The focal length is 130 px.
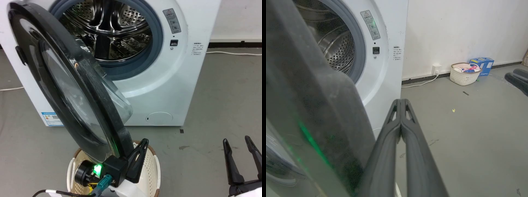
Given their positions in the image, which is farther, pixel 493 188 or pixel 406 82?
pixel 406 82

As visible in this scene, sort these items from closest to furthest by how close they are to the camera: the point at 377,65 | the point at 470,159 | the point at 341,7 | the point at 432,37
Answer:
the point at 341,7 → the point at 377,65 → the point at 470,159 → the point at 432,37

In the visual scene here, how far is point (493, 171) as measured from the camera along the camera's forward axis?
0.607 metres

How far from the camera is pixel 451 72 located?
1.328 meters

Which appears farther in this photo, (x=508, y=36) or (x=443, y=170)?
(x=508, y=36)

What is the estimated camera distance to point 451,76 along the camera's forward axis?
1.347 meters

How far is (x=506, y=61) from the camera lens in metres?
1.688

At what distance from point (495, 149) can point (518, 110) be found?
0.544 metres

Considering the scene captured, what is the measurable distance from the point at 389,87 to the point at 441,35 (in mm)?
893

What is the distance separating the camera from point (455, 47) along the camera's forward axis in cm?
124.9

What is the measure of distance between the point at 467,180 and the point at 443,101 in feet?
1.943

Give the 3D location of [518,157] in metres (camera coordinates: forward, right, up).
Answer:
(0.659, 0.650, -0.320)

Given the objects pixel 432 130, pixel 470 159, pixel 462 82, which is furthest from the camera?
pixel 462 82

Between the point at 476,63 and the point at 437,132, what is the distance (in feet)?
3.283

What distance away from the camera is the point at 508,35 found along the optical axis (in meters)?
1.403

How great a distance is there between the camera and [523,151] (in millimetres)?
691

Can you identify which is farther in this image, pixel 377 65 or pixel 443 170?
pixel 443 170

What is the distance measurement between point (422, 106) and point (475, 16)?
969mm

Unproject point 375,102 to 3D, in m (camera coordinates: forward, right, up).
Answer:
(0.517, -0.084, -0.016)

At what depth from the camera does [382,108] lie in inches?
21.59

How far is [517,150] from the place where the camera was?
2.292ft

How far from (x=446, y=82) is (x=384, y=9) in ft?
3.658

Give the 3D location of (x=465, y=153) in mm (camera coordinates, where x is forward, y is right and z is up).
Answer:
(684, 362, -292)
